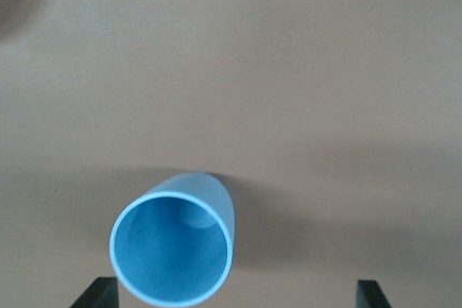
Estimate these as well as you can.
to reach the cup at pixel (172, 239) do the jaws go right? No.
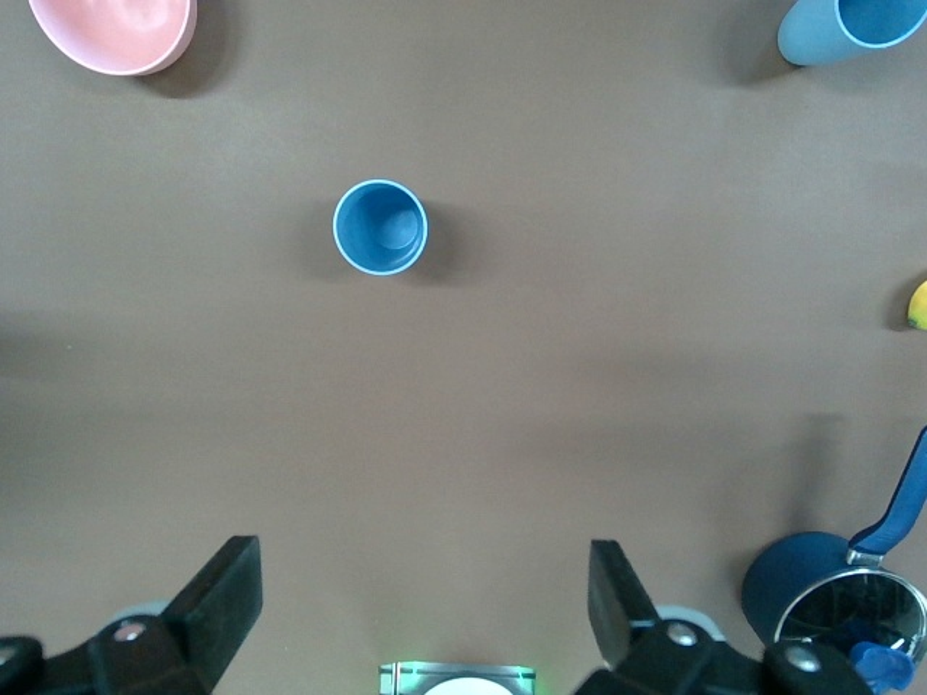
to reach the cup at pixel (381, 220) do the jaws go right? No.
